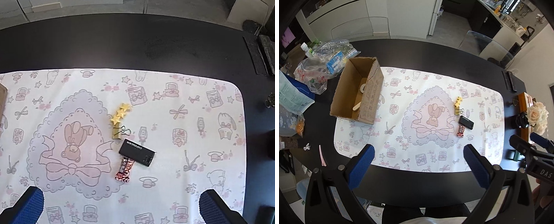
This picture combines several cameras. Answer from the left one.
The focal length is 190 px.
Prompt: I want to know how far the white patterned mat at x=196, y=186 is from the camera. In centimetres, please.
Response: I'd estimate 36.0 cm.

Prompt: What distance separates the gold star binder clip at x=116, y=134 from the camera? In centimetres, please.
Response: Roughly 38.3 cm.

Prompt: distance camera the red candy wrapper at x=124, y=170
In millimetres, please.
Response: It's about 357 mm away.

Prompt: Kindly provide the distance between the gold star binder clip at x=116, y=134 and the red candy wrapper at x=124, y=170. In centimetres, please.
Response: They're about 7.6 cm apart.

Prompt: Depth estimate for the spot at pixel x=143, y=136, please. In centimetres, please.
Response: Its depth is about 39.2 cm.

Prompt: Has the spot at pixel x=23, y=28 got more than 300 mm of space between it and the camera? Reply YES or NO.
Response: YES

